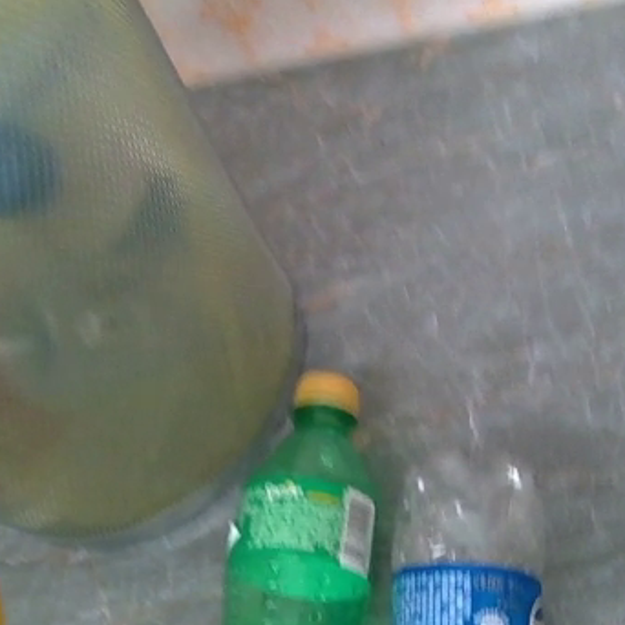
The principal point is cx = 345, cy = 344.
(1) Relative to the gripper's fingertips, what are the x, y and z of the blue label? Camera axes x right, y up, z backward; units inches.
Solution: (1.7, -2.3, -5.8)
